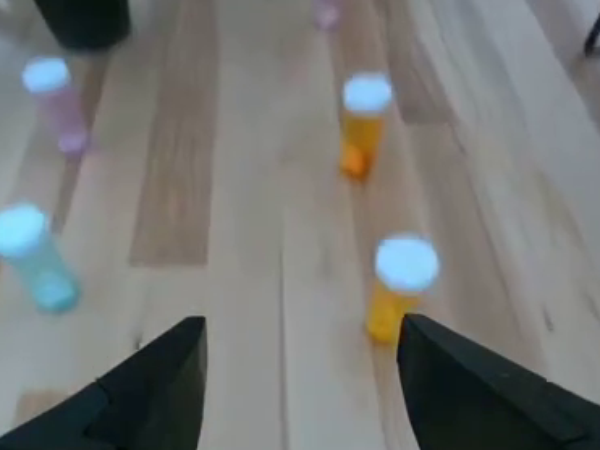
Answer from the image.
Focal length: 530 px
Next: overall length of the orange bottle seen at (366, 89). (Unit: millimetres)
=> Around 65 millimetres, longest side.
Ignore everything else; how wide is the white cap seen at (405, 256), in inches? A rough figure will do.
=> About 1 inch.
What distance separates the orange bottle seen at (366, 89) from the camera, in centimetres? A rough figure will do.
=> That's 29 centimetres.
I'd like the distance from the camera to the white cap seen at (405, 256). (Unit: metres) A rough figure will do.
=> I'd estimate 0.23 metres.
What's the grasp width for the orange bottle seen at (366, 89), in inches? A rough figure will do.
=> Around 1 inch, I'd say.
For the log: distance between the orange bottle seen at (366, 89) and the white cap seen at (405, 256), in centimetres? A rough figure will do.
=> I get 11 centimetres.
